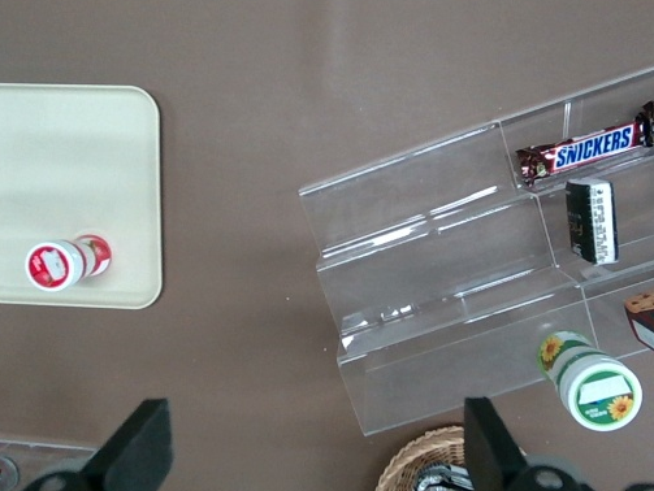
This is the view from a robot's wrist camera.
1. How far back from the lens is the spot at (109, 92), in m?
Roughly 0.601 meters from the viewpoint.
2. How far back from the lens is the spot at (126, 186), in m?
Roughly 0.617 meters from the viewpoint.
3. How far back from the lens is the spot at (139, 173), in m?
Roughly 0.612 meters from the viewpoint.
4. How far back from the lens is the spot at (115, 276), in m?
Roughly 0.635 meters from the viewpoint.
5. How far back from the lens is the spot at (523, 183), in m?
Roughly 0.540 meters from the viewpoint.
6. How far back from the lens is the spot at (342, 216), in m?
Roughly 0.592 meters from the viewpoint.
